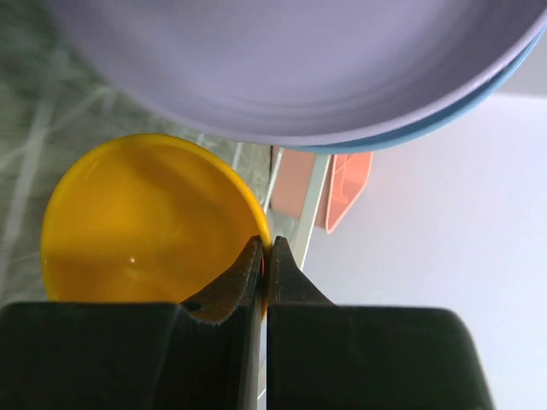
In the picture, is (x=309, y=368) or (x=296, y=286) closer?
(x=309, y=368)

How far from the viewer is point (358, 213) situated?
0.584m

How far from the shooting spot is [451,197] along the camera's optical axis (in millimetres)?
549

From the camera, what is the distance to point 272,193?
43.1 centimetres

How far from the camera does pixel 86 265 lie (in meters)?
0.168

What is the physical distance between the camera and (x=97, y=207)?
166 mm

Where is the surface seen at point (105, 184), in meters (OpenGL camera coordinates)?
(-0.085, 0.009, -0.163)

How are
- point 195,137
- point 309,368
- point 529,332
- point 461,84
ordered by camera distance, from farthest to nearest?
point 529,332 → point 195,137 → point 461,84 → point 309,368

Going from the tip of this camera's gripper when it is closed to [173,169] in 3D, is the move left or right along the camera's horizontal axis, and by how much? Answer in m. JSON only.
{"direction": "left", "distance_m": 0.046}

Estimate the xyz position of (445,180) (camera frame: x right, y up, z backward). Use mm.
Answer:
(278, 38, -562)

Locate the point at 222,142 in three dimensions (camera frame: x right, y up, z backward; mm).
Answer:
(-54, 58, -318)

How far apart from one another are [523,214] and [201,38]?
56.0 centimetres

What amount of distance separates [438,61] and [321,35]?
46 millimetres

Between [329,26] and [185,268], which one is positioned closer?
[329,26]

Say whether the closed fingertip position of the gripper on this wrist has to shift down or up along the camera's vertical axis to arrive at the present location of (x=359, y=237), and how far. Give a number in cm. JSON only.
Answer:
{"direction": "down", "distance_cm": 4.0}

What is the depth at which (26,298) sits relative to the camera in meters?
0.181

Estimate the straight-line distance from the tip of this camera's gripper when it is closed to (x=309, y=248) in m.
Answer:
0.444

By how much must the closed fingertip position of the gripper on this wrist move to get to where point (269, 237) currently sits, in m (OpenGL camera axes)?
(0.001, 0.005, 0.012)

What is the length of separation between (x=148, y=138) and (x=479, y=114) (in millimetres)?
614

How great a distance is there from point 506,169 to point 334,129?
549mm

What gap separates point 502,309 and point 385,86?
48.7 cm

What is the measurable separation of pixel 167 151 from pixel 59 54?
0.082 m

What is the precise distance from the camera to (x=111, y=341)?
31 mm

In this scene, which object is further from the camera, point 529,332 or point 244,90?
point 529,332

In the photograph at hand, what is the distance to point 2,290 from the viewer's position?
0.169 meters

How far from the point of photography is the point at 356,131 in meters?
0.113

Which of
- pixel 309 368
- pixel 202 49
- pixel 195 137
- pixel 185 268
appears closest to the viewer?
pixel 309 368
